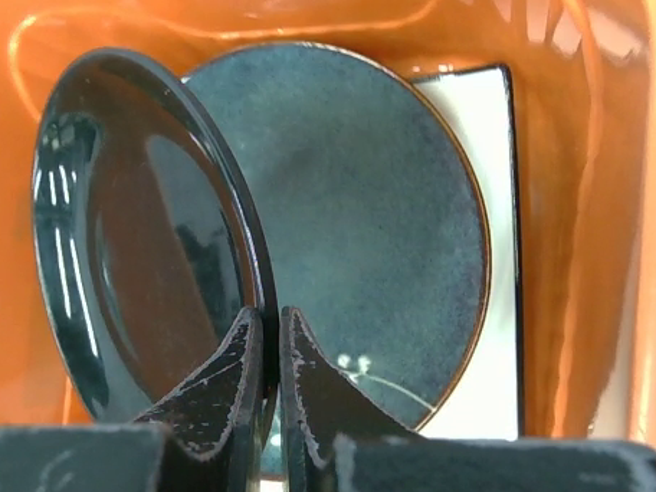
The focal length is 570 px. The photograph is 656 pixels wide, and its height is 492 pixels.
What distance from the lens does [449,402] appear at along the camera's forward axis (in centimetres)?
25.1

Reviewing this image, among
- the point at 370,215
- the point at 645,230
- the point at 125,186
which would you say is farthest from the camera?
the point at 370,215

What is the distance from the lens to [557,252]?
0.778ft

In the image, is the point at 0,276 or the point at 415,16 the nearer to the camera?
the point at 415,16

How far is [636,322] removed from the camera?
0.12 m

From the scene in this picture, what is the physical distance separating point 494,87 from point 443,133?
30 millimetres

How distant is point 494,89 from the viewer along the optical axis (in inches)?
9.70

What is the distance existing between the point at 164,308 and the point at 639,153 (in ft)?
0.48

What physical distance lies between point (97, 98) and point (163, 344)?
87mm

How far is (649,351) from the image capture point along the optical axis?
0.400ft

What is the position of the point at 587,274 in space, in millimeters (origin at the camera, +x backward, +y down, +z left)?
(-209, 10, -93)

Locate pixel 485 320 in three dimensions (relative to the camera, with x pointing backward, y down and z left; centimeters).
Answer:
(-24.7, 3.2, -6.7)

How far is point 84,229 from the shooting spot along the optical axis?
214mm

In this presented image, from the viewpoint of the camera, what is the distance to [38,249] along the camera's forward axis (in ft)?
0.73

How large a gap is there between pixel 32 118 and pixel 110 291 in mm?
120

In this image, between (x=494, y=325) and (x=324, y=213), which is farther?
(x=324, y=213)

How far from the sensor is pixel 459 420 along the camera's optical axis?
0.818 ft

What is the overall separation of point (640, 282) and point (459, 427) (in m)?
0.14

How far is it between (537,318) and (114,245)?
176mm

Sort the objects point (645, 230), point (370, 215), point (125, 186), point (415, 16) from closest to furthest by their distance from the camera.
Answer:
1. point (645, 230)
2. point (125, 186)
3. point (415, 16)
4. point (370, 215)

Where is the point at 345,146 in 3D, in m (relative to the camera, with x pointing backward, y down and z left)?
(-0.264, -0.047, -0.008)

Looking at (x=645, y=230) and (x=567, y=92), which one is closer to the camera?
(x=645, y=230)

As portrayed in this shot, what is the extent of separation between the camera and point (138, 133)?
18.1 centimetres
